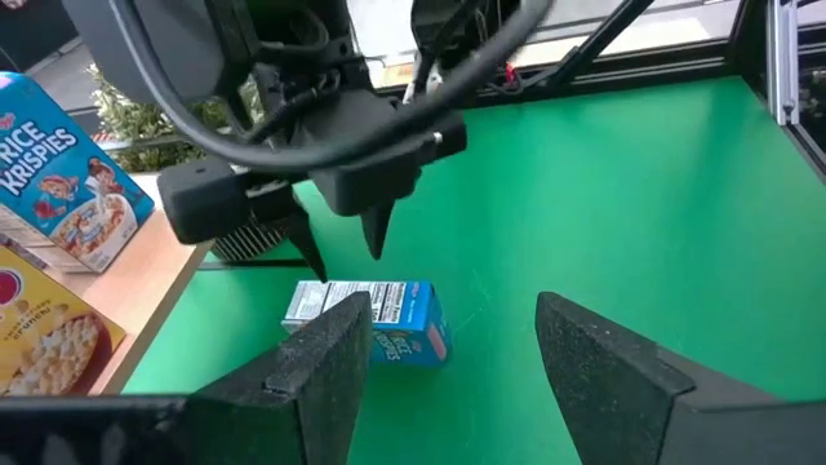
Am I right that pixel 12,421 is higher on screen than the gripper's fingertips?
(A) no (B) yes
A

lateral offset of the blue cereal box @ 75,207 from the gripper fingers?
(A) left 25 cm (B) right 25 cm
A

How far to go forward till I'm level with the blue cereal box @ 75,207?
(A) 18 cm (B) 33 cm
A

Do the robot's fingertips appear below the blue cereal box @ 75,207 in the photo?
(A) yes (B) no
A

